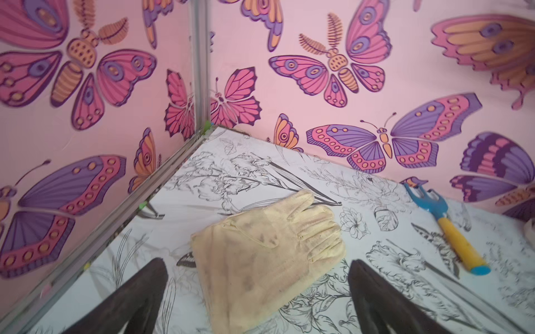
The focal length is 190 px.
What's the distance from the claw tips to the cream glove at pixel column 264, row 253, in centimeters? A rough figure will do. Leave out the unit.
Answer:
20
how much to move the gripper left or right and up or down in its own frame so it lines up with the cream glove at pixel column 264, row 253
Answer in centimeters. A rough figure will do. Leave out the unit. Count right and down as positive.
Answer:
1, 15
